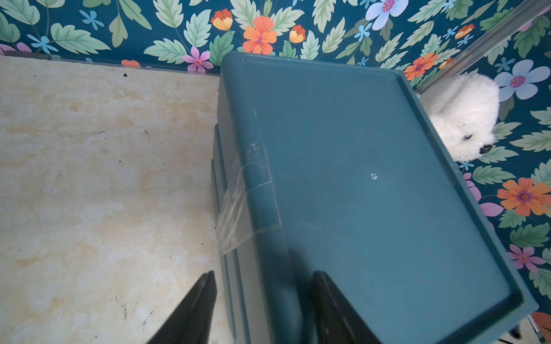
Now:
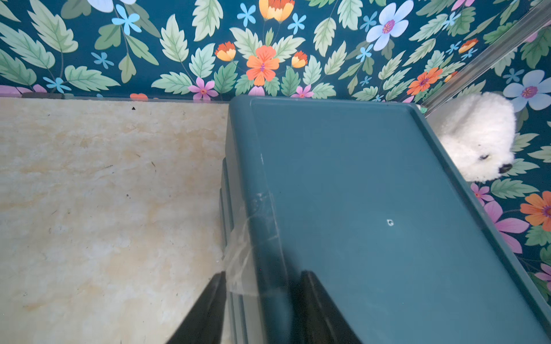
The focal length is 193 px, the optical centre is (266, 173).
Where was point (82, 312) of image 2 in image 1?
[76, 269]
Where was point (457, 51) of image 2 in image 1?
[454, 36]
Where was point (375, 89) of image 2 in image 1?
hidden
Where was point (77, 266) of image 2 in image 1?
[70, 226]
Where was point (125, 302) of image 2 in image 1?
[119, 262]
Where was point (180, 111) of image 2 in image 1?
[174, 81]
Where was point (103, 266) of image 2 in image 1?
[96, 227]
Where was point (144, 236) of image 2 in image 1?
[137, 201]
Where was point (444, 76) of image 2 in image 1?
[440, 63]
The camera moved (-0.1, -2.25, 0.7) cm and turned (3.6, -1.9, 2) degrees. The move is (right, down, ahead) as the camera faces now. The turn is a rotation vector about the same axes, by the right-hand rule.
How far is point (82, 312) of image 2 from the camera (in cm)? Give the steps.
Same point in image 1: (76, 269)
Lens distortion: small, but non-square pixels can throw off triangulation
Depth by eye ≈ 23.2 cm
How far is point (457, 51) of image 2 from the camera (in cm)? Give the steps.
Same point in image 1: (454, 36)
Lens distortion: small, but non-square pixels can throw off triangulation
Depth by eye ≈ 49.6 cm
